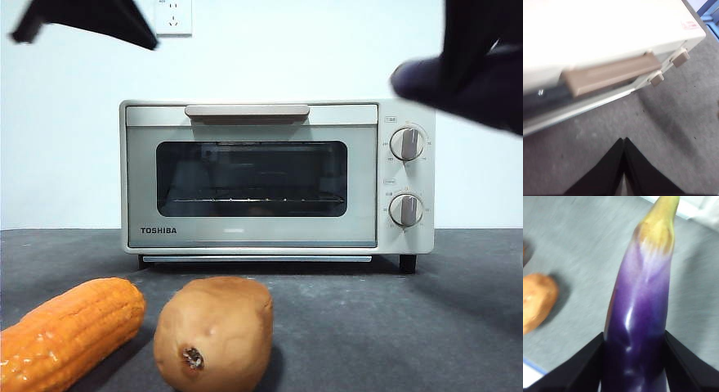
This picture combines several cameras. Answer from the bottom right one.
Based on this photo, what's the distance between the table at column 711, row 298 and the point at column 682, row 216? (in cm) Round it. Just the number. 14
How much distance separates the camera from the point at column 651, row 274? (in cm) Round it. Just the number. 9
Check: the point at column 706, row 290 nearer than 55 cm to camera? yes
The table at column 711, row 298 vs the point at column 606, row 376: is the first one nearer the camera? no
